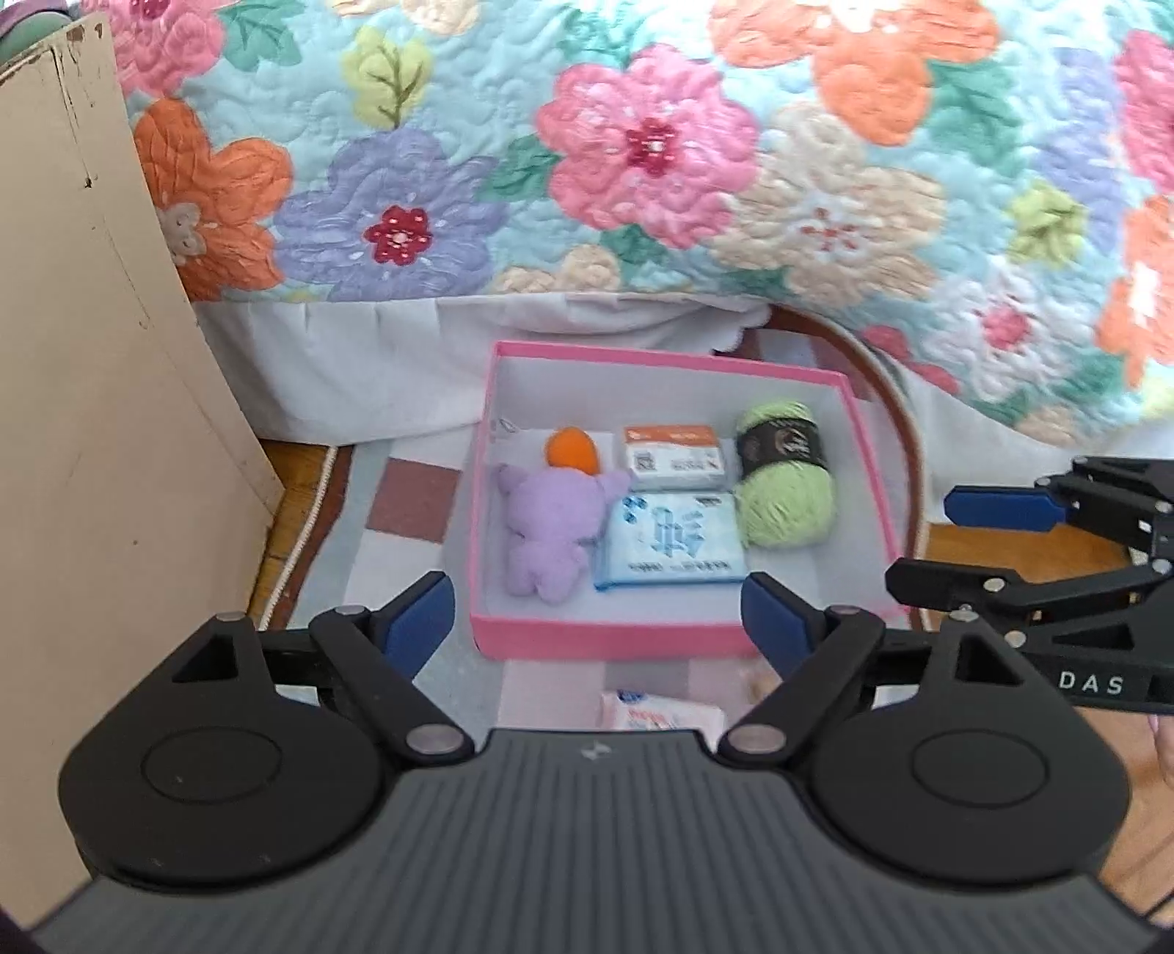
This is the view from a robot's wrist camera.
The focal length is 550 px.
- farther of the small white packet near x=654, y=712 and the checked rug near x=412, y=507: checked rug
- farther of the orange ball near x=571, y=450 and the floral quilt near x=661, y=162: orange ball
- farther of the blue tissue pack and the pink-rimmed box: blue tissue pack
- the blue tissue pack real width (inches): 2.9
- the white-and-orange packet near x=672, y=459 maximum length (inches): 3.4
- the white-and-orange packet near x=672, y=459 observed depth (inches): 17.3
